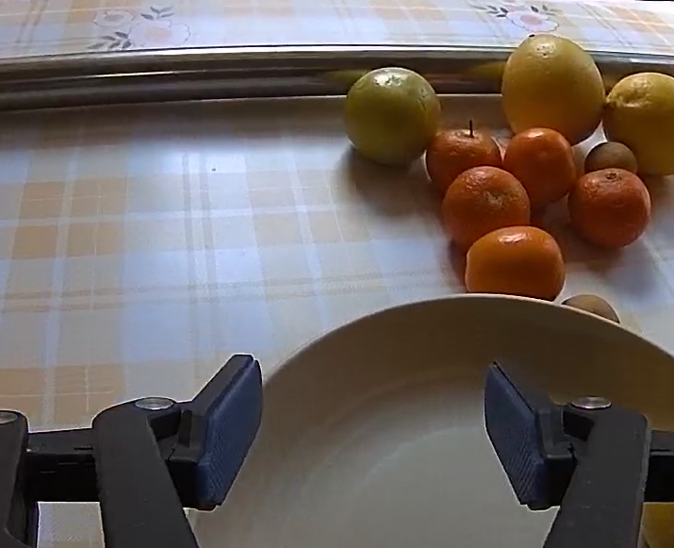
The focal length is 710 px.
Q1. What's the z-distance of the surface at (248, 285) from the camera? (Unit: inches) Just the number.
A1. 11.2

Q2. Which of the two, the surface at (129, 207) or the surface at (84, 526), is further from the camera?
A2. surface at (129, 207)

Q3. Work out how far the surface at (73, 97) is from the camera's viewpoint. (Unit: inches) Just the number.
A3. 13.4

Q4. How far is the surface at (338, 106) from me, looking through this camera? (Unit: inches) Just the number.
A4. 14.8

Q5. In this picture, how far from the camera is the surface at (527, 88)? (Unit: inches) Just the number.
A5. 13.5

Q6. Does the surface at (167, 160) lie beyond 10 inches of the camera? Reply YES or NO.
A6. YES.

